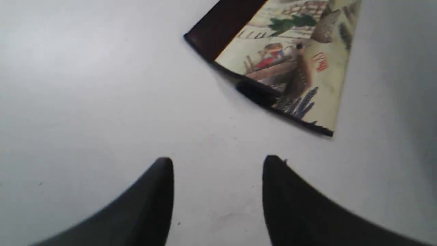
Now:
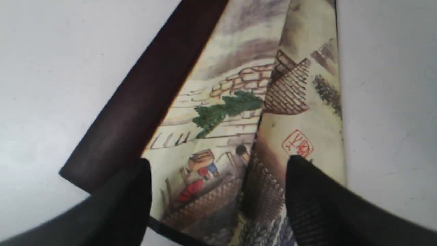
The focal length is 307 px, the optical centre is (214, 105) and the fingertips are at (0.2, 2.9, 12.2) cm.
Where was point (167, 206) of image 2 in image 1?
[249, 68]
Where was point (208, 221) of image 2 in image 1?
[275, 78]
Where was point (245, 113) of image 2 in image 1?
[306, 27]
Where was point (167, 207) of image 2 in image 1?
[249, 69]
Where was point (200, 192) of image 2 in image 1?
[271, 63]
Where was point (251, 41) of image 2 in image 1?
out of view
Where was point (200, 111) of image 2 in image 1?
[274, 21]
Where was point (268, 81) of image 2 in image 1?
[321, 12]
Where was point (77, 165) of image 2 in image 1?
[193, 35]
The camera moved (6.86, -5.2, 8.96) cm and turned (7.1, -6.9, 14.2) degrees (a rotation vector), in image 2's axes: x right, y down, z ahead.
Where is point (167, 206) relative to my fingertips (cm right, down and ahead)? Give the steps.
Same point in image 1: (249, 68)
Lens distortion: small
Without the rotation = (249, 68) rotated by (-7.1, 6.9, -14.2) degrees = (281, 93)
Disparity in x = 281 - 167 = 114 px
Pixels from centre = 281 - 214 = 67 px
Depth = (focal length × move right - pixels from centre × move ahead) / disparity = (307 × 6.86 - 67 × 8.96) / 114 = (2106.02 - 600.32) / 114 = 1505.7 / 114 = 13.2 cm
Right of the camera = (x - centre x) × depth / focal length = (167 - 214) × 13.2 / 307 = -2.0 cm
Down from the camera = (y - centre y) × depth / focal length = (206 - 105) × 13.2 / 307 = 4.3 cm
Offset = (right, down, depth) - fingertips = (-2.0, 4.3, 13.2) - (0.2, 2.9, 12.2) = (-2.2, 1.4, 1.0) cm
Would closing now pinch that exact spot? maybe
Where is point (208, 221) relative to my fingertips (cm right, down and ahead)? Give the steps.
Same point in image 1: (275, 78)
Lens distortion: small
Without the rotation = (275, 78) rotated by (-7.1, 6.9, -14.2) degrees = (310, 96)
Disparity in y = 96 - 221 = -125 px
Pixels from centre = 96 - 105 = -9 px
Depth = (focal length × move down - pixels from centre × move ahead) / disparity = (307 × (-5.2) - (-9) × 8.96) / (-125) = (-1596.4 - (-80.64)) / (-125) = -1515.76 / (-125) = 12.1 cm
Right of the camera = (x - centre x) × depth / focal length = (208 - 214) × 12.1 / 307 = -0.2 cm
Down from the camera = (y - centre y) × depth / focal length = (221 - 105) × 12.1 / 307 = 4.6 cm
Offset = (right, down, depth) - fingertips = (-0.2, 4.6, 12.1) - (0.2, 2.9, 12.2) = (-0.4, 1.7, -0.1) cm
Would closing now pinch that exact spot? maybe
